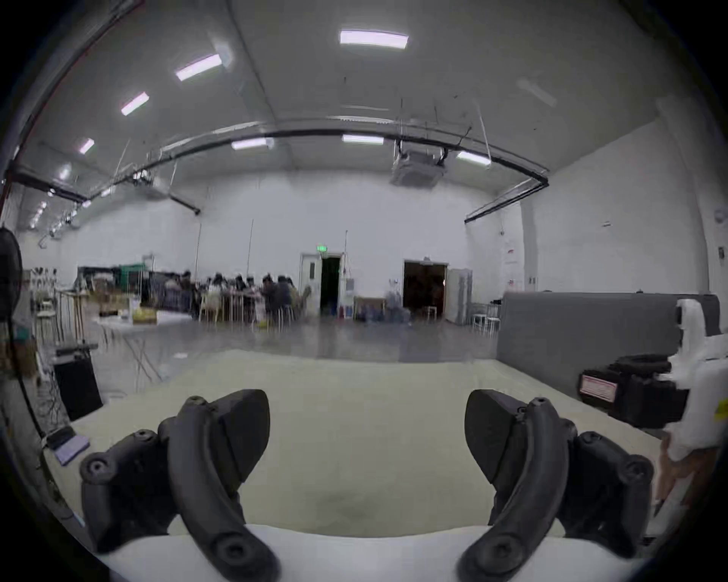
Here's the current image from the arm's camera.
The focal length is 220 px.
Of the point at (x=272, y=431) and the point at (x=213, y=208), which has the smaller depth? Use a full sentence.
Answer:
Of the point at (x=272, y=431) and the point at (x=213, y=208), nearest the camera position is the point at (x=272, y=431).
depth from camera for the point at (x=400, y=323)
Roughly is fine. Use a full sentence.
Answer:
The distance from the camera to the point at (x=400, y=323) is 6.5 m.
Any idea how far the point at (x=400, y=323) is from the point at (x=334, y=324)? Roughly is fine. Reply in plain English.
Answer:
Straight-line distance, the point at (x=400, y=323) to the point at (x=334, y=324): 2.0 m.
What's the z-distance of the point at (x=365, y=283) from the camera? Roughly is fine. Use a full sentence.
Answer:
Measured from the camera, the point at (x=365, y=283) is 7.3 m away.
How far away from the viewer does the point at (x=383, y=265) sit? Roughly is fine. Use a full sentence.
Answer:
The point at (x=383, y=265) sits 7.3 m from the camera.
